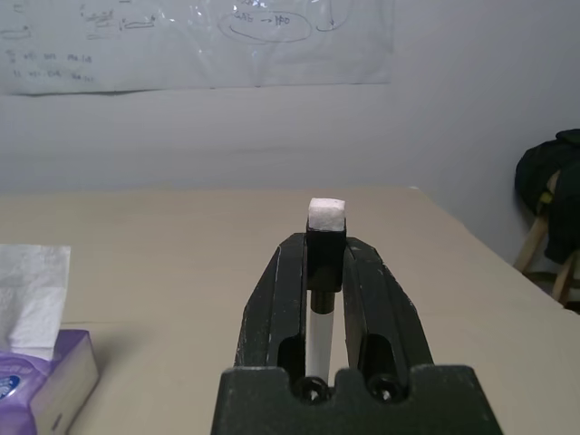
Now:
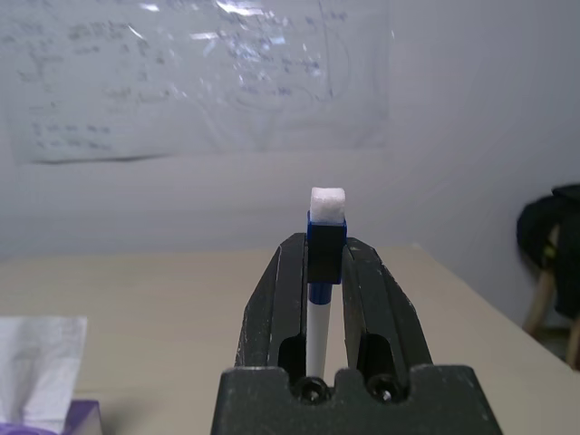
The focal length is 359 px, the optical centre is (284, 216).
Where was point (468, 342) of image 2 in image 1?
[463, 280]
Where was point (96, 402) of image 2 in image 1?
[86, 332]
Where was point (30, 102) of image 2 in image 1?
[0, 24]
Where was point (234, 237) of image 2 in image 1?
[228, 178]
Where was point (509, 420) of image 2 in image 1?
[500, 353]
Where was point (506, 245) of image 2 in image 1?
[502, 191]
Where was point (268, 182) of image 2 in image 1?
[263, 121]
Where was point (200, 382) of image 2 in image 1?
[193, 316]
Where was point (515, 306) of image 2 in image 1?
[505, 252]
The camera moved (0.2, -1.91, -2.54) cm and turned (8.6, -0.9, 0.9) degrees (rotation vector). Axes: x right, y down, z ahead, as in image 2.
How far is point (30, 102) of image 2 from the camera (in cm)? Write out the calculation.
In image 1: (0, 24)
Lens distortion: small
Corrected for the turn = (0, 24) rotated by (-8.6, 0.9, -0.9) degrees = (24, 94)
Parallax in y = 94 − 102 = -8 px, too small to triangulate
Depth ≈ 136.1 cm
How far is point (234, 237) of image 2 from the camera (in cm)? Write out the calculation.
In image 1: (228, 178)
Lens distortion: small
Corrected for the turn = (228, 178) rotated by (-8.6, 0.9, -0.9) degrees = (234, 233)
Parallax in y = 233 − 237 = -4 px, too small to triangulate
Depth ≈ 145.8 cm
